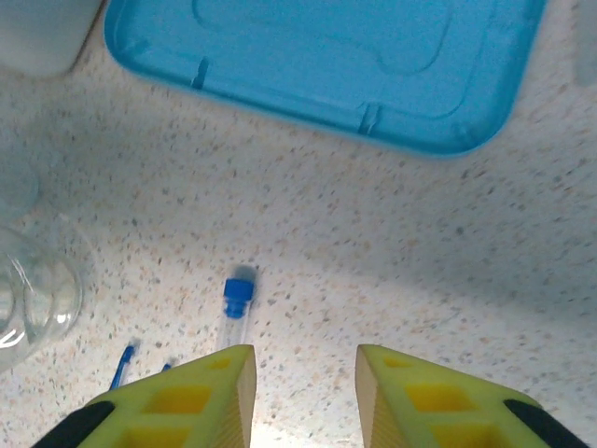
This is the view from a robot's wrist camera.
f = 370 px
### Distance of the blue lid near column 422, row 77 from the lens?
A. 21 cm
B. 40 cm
A. 21 cm

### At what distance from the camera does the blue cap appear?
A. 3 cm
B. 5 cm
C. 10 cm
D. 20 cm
D. 20 cm

